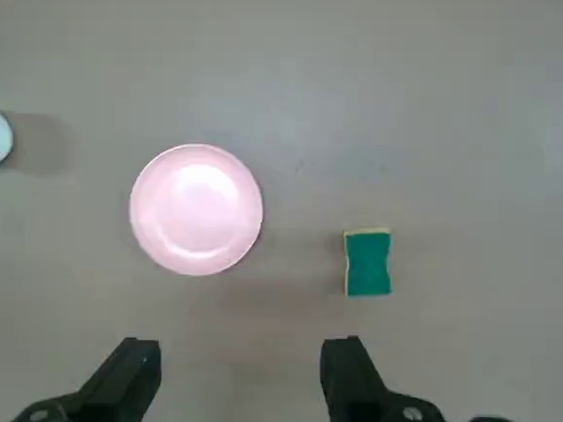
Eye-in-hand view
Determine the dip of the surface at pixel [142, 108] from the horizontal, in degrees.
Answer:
Around 0 deg
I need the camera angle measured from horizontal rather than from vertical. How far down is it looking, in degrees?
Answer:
Around 85 deg
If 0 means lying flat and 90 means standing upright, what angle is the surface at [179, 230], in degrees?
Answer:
Around 3 deg
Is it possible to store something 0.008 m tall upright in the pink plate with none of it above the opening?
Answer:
Yes
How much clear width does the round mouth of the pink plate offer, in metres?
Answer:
Around 0.188 m
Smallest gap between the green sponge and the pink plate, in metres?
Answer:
Around 0.125 m
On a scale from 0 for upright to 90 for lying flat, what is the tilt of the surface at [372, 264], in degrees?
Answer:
Around 88 deg
